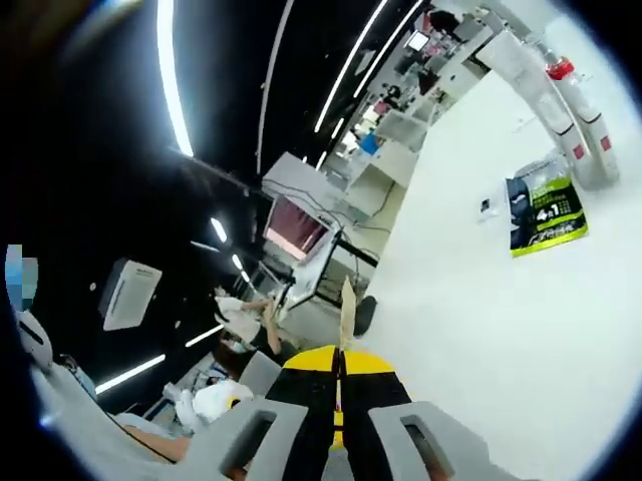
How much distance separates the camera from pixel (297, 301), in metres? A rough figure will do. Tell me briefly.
Looking through the camera, pixel (297, 301) is about 0.70 metres away.
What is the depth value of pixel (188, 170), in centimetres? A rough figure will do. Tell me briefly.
The estimated depth of pixel (188, 170) from the camera is 54 centimetres.
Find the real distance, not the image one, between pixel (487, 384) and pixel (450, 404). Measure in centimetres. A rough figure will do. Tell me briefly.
Straight-line distance, pixel (487, 384) to pixel (450, 404): 5 centimetres.
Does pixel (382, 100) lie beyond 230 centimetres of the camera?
Yes
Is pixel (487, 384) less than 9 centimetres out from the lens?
No
